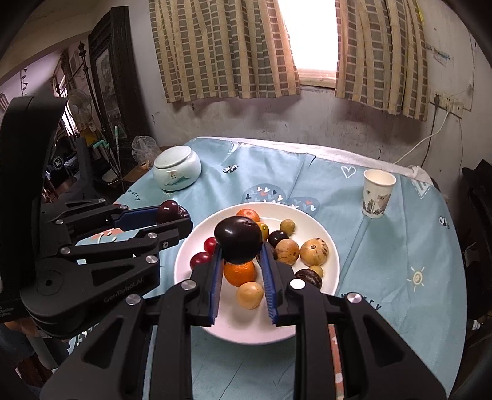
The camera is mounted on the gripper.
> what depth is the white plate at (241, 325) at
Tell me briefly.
21.7 centimetres from the camera.
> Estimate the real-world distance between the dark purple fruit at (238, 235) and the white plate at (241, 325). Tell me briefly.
18.4 centimetres or so.
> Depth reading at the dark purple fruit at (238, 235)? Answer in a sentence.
The camera is 11.0 centimetres from the dark purple fruit at (238, 235).
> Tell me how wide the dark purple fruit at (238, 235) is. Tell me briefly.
2.6 centimetres wide.
